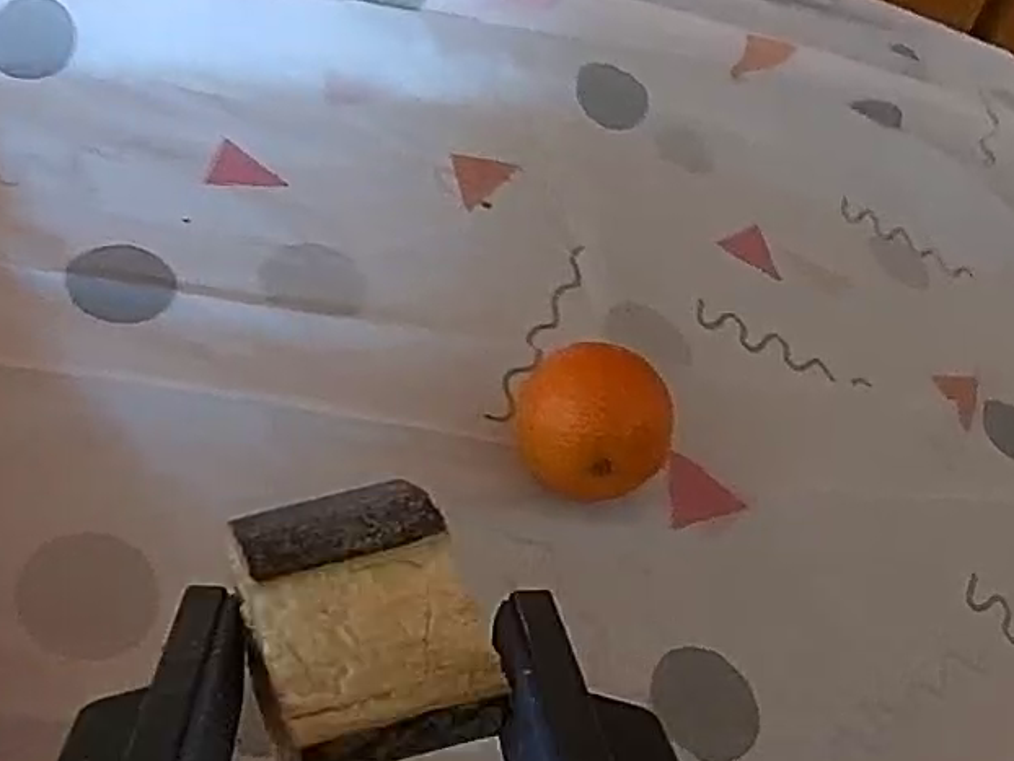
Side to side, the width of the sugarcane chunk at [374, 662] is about 1.0 in.
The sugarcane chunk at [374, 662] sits 4.1 in from the camera.
